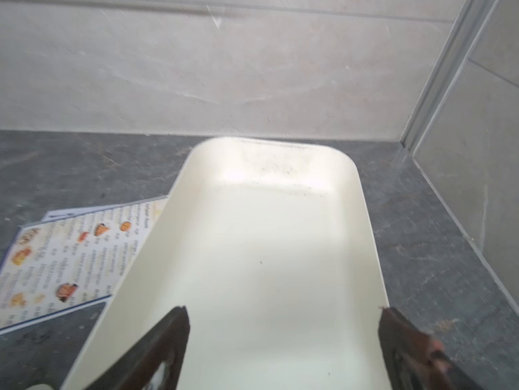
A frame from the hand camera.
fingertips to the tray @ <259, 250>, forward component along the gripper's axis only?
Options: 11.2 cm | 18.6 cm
18.6 cm
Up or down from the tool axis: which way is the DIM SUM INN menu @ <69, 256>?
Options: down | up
down
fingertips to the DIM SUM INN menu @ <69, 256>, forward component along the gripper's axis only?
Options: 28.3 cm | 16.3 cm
16.3 cm
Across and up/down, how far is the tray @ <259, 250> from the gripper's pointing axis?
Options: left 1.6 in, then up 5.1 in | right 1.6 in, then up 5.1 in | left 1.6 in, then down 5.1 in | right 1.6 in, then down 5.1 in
left 1.6 in, then down 5.1 in
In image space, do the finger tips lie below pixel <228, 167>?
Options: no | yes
yes
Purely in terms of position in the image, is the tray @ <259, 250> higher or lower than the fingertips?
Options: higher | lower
higher
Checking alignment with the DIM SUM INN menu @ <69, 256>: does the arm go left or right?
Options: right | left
left
